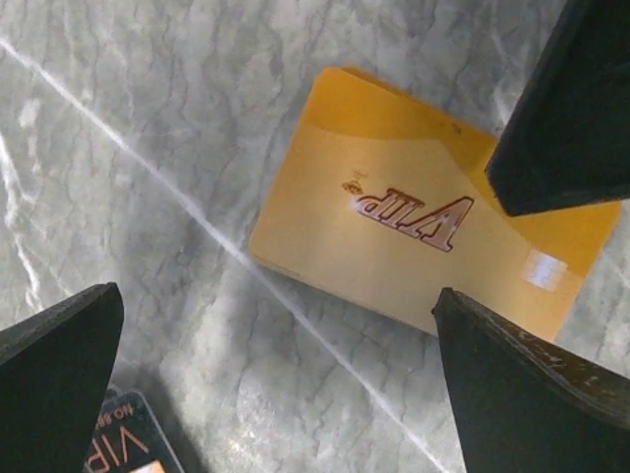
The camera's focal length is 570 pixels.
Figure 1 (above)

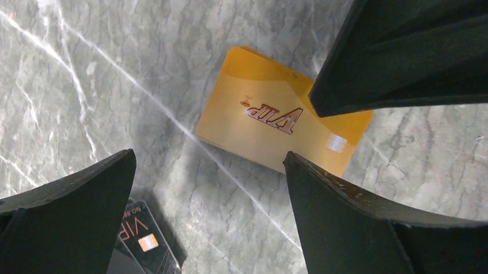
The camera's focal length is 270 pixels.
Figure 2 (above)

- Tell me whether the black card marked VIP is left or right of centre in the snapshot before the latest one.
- Left.
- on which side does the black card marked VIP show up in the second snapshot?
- Left.
